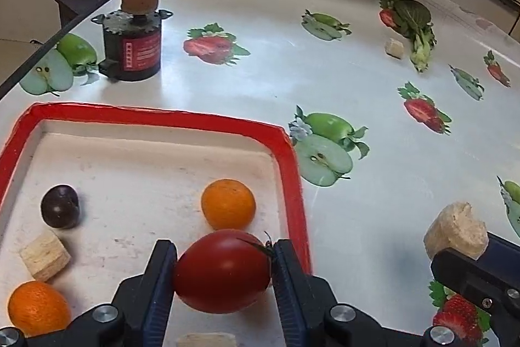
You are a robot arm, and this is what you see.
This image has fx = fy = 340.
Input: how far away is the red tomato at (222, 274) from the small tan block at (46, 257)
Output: Around 12.2 cm.
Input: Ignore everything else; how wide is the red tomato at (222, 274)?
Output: It measures about 3.2 cm.
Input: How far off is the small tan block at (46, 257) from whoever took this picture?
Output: Approximately 16.9 cm.
